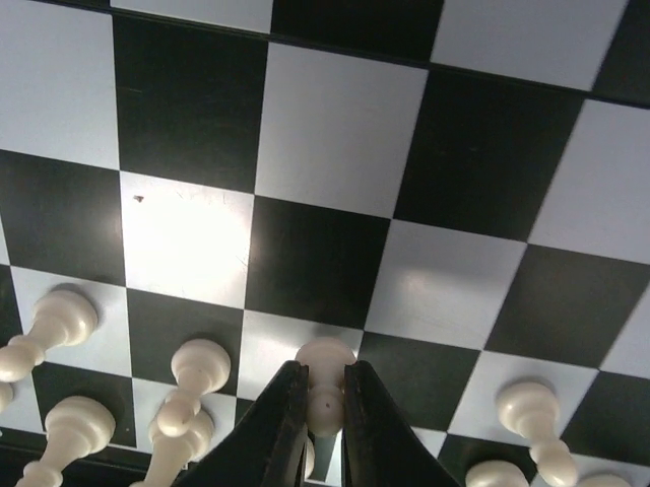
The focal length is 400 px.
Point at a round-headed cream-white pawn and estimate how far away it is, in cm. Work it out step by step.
Pixel: (326, 355)
Edges: (322, 338), (338, 430)
Apparent span = sqrt((338 - 322)^2 + (430 - 338)^2) = 93 px
Physical span: about 2.1 cm
Distance from the camera = focal length * physical span / apparent span = 400 * 2.1 / 93 = 9.0 cm
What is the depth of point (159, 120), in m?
0.09
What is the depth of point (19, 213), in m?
0.10
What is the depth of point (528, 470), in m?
0.12
